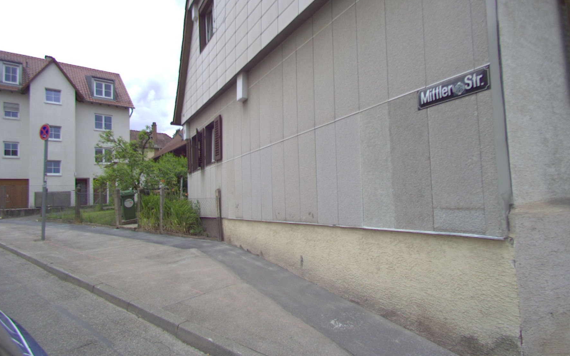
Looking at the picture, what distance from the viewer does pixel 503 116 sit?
2359 mm

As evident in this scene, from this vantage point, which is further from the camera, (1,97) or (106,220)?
(1,97)

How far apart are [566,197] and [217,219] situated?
20.0ft

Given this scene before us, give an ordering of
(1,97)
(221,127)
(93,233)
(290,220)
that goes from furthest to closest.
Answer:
(1,97)
(93,233)
(221,127)
(290,220)

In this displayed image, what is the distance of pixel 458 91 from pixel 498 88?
0.28 metres

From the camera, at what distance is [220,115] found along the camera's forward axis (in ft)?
24.8

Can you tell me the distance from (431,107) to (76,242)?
8790mm

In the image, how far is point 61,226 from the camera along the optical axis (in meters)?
11.2

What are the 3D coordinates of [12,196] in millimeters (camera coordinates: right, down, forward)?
(-19587, 1308, 22184)

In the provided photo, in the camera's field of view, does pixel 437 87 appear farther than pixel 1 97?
No

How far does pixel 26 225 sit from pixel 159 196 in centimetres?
769

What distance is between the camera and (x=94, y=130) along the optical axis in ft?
85.2

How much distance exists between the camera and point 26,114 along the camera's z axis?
22952 millimetres

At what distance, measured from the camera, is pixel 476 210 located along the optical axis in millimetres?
2500

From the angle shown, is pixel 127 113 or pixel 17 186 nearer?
pixel 17 186

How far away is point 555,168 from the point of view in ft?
8.80

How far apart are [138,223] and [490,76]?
10377mm

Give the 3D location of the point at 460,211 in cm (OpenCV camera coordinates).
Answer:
(139, 26, 260)

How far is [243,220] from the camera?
624 cm

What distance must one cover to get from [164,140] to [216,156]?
39.2 meters

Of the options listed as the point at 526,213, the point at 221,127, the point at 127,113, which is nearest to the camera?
the point at 526,213

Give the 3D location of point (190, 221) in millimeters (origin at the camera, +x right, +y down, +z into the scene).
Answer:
(-2526, 1135, 8407)

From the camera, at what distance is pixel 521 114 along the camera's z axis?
97.6 inches
